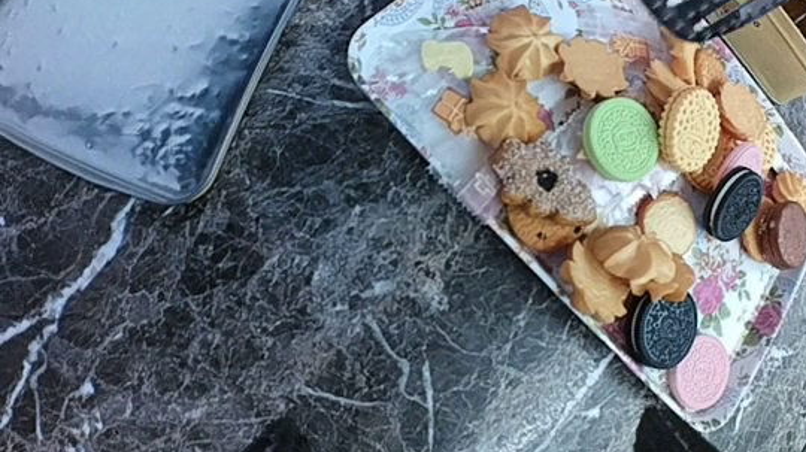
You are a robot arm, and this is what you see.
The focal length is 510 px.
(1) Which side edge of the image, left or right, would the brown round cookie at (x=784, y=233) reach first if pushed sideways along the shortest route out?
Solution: right
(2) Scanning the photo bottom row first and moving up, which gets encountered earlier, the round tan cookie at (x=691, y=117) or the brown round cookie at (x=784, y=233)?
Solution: the brown round cookie
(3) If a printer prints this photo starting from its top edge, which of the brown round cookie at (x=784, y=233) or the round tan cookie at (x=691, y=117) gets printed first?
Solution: the round tan cookie
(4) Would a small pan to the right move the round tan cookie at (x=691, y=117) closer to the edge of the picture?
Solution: no
